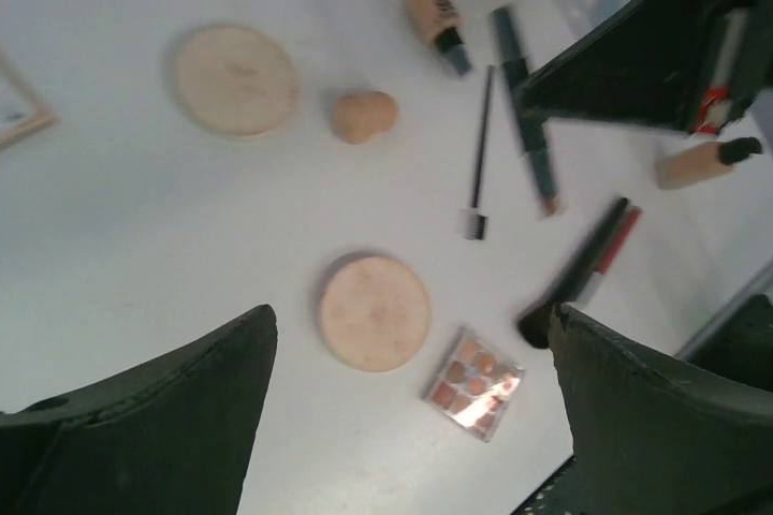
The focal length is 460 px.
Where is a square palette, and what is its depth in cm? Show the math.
Location: (479, 378)
Edge pixels: (455, 420), (497, 351)
Span in the image = sqrt((497 - 455)^2 + (420 - 351)^2) = 81 px
True span ≈ 6.8 cm
Depth = focal length * true span / span in the image = 460 * 6.8 / 81 = 38.6 cm
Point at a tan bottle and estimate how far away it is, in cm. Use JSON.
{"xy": [706, 161], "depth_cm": 45.2}
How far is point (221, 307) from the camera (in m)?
0.331
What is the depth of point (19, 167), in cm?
29.9
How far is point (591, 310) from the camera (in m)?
0.447
